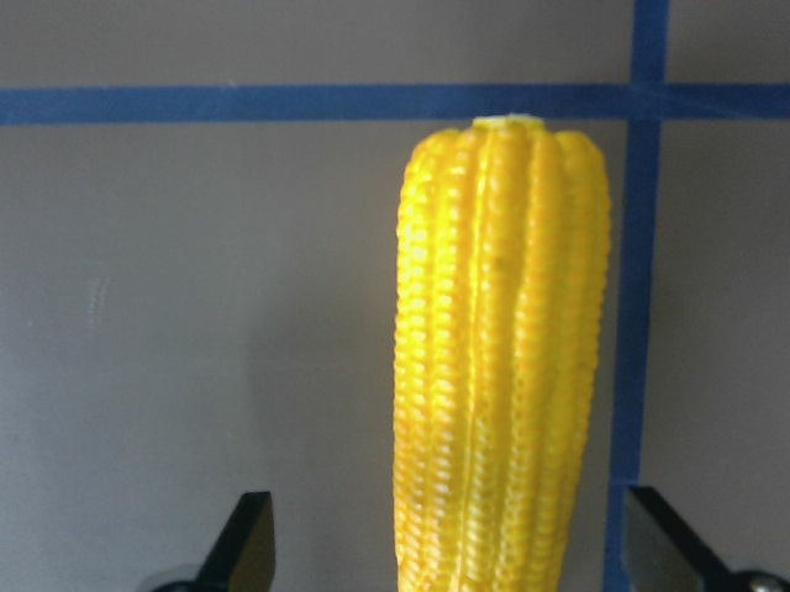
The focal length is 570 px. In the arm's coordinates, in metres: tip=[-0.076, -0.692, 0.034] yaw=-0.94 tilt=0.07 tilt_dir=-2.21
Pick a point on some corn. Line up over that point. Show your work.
Corn: at (503, 215)
Going straight down, the gripper lands at: (442, 502)
Error right in the picture ≈ 0.012 m
Error up in the picture ≈ 0.081 m
Picture right, in the arm's axes = (cos(yaw), sin(yaw)) = (cos(-0.94), sin(-0.94)) = (0.590, -0.808)
Picture up, in the arm's axes = (-sin(yaw), cos(yaw)) = (0.808, 0.590)
Move = error right × picture right + error up × picture up = 0.012 × (0.590, -0.808) + 0.081 × (0.808, 0.590) = (0.073, 0.038) m
New position = tip + move = (-0.076, -0.692) + (0.073, 0.038) = (-0.003, -0.654) m
Length of the move = √(0.073² + 0.038²) = 0.082 m
Lined up before moving (within 0.02 m)? 0.082 ≥ 0.02, so no
